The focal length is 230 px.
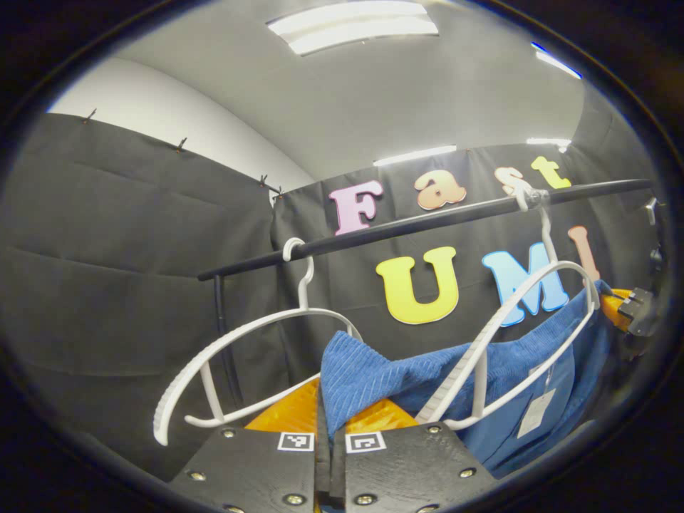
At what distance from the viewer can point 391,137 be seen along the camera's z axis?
2.42 meters

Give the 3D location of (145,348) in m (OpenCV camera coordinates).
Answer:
(-0.626, 0.342, 0.470)

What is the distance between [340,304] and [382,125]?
240.1 centimetres

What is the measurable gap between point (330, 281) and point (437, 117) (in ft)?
8.27

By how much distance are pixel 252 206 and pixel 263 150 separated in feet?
4.02

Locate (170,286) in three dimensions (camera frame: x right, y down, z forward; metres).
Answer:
(-0.618, 0.125, 0.650)

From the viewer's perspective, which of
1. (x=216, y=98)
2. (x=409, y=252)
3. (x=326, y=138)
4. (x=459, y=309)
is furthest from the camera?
(x=326, y=138)

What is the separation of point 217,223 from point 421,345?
3.417 ft

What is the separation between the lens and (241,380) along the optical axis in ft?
2.47

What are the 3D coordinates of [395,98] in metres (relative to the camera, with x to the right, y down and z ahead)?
(0.598, -1.873, 1.802)

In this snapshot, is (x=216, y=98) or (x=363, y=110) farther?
(x=363, y=110)

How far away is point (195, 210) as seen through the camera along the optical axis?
0.86m

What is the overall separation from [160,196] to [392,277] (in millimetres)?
1038

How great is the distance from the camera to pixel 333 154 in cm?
269.4

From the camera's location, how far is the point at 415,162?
111.3 cm

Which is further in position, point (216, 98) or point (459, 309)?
point (216, 98)

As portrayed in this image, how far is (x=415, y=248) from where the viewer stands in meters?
0.88

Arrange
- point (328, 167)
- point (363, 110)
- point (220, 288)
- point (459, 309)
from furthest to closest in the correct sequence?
point (328, 167)
point (363, 110)
point (459, 309)
point (220, 288)

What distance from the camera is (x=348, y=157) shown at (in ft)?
9.08

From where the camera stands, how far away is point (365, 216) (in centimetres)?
109.3

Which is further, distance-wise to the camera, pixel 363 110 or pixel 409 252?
pixel 363 110

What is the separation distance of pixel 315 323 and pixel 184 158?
1.13 m

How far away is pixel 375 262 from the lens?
36.88 inches
